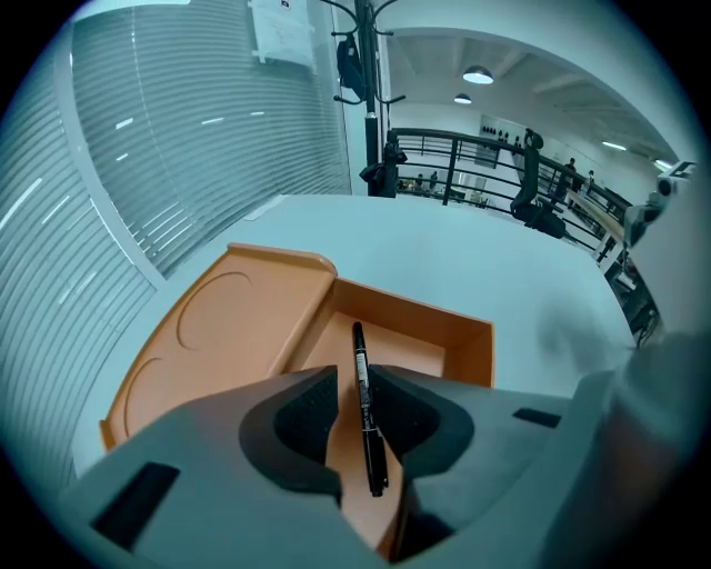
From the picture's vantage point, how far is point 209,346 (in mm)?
96

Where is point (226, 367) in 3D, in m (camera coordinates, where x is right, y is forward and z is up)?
(-0.082, 0.087, -0.053)

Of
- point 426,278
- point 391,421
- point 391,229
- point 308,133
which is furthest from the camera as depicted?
point 308,133

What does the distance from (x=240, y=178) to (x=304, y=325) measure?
55.4 cm

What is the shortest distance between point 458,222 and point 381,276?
0.234m

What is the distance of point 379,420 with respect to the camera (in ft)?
0.273

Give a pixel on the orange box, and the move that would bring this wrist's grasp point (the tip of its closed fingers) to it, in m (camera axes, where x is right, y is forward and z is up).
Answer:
[417,315], offset (0.043, 0.019, 0.029)

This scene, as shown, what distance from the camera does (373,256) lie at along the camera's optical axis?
252 millimetres

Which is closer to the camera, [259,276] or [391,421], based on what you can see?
[391,421]

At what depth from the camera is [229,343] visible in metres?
0.098

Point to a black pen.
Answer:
(367,428)

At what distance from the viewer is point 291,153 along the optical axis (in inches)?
21.29

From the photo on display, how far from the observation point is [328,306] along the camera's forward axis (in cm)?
15.1

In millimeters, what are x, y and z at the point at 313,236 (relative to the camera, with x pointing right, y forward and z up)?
(-75, 308, 93)

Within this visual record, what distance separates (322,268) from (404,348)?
104 mm

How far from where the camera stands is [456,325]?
4.63 inches

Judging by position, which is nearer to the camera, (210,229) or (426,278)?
(426,278)

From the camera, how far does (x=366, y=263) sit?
24.1cm

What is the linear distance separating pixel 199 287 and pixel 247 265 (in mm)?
58
